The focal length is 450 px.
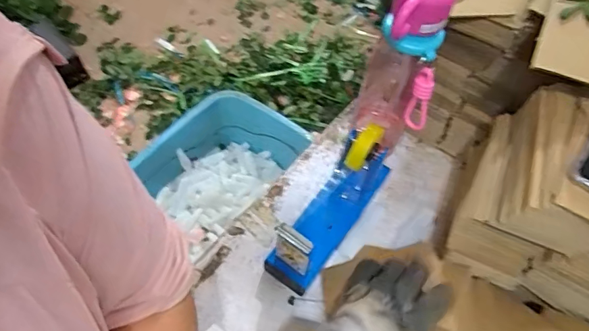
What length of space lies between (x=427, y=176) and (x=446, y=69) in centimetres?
15.5

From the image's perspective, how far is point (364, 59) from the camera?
78.52 inches

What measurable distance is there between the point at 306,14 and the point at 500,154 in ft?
6.131

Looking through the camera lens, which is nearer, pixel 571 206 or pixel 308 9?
pixel 571 206

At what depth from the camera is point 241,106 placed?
1313mm

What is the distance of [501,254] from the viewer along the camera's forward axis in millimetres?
476

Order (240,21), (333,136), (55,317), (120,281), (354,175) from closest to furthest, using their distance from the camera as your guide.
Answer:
(55,317) → (120,281) → (354,175) → (333,136) → (240,21)

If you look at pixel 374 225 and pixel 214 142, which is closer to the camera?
pixel 374 225

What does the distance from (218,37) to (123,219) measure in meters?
1.866

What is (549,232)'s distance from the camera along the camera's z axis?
40.4cm

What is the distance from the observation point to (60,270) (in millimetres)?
229

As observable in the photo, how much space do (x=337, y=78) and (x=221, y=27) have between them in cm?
63.6

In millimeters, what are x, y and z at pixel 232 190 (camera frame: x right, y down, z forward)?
(-175, 70, 1282)

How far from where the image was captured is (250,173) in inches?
52.83

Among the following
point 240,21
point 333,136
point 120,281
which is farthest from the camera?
point 240,21

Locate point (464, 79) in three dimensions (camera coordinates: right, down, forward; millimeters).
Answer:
(212, -107, 565)

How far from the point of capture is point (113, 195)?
27.7 centimetres

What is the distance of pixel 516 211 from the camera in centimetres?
40.1

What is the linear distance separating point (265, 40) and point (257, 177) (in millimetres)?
917

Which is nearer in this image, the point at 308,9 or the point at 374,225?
the point at 374,225

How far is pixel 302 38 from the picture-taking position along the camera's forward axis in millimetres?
2094

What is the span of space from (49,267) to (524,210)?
362 millimetres

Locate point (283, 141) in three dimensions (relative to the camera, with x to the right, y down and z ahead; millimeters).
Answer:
(-32, -69, 1303)
